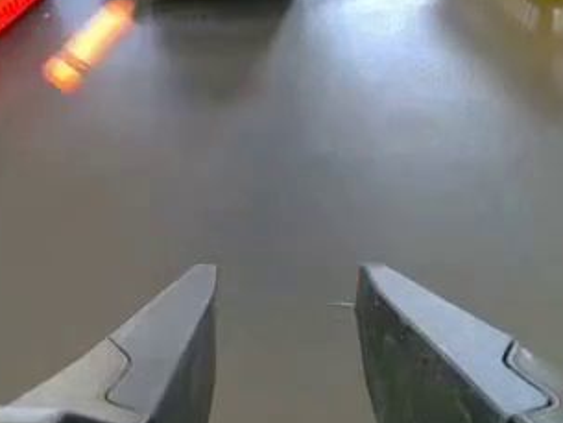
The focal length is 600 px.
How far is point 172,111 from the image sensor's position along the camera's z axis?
0.389 metres

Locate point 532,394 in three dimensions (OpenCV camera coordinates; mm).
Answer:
(25, 18, 64)

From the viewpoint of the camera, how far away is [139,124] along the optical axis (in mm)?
382

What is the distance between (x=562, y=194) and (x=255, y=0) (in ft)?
0.897

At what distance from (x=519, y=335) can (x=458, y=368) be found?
8.88 inches

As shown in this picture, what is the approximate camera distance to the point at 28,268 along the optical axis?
0.309 meters

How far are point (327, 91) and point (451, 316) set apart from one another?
32.4cm

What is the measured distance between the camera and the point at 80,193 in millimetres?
344

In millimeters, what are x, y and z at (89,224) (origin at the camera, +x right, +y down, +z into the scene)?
(-109, 7, 328)

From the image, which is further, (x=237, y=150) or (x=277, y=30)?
(x=277, y=30)

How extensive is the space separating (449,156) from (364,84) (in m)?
0.081

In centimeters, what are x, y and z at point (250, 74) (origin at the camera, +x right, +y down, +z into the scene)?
(-2.3, -9.5, 41.0)

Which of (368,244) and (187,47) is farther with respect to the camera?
(187,47)

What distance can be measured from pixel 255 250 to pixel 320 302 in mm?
45

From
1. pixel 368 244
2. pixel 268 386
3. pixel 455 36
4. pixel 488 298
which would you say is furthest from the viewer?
pixel 455 36

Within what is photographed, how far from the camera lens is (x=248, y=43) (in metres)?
0.435

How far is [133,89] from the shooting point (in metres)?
0.407

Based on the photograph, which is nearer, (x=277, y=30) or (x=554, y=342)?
(x=554, y=342)

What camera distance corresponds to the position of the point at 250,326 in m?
0.282

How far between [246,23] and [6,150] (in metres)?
0.203

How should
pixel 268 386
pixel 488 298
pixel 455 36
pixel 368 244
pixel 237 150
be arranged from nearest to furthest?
pixel 268 386 → pixel 488 298 → pixel 368 244 → pixel 237 150 → pixel 455 36

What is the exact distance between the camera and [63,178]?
0.353m

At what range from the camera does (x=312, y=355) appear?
0.271m
